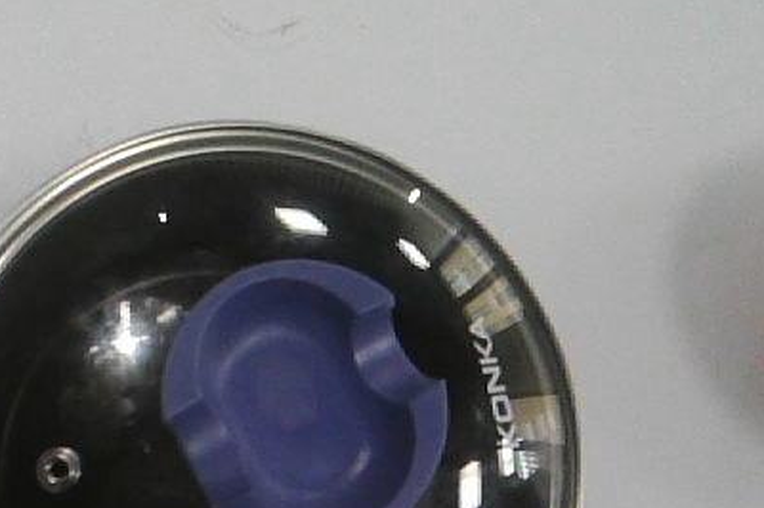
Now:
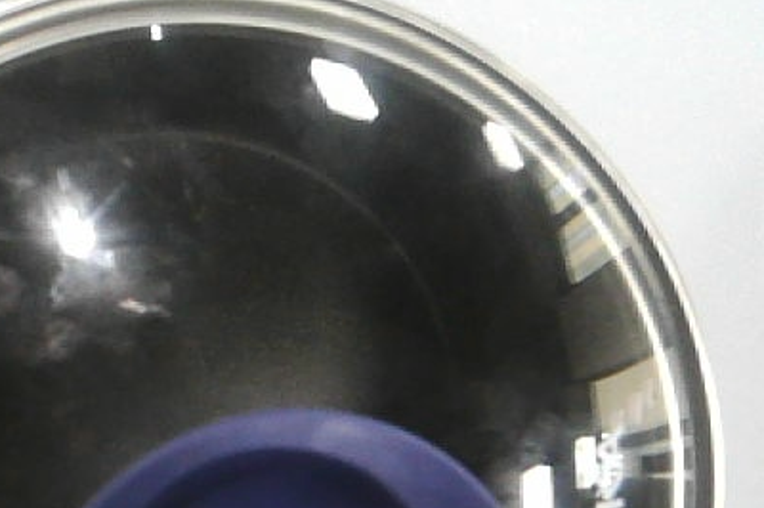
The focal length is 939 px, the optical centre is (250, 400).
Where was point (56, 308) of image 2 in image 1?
[107, 384]
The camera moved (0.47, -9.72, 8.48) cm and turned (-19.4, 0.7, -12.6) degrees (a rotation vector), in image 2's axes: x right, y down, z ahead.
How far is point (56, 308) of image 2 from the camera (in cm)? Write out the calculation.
Match in image 1: (107, 384)
Lens distortion: small
Without the rotation = (107, 384) rotated by (19.4, -0.7, 12.6) degrees = (129, 18)
Disparity in y = 18 - 308 = -290 px
Pixels from centre = 18 - 400 = -382 px
Depth = (focal length * move down - pixels from centre * move ahead) / disparity = (939 * (-9.72) - (-382) * 8.48) / (-290) = (-9127.08 - (-3239.36)) / (-290) = -5887.72 / (-290) = 20.3 cm
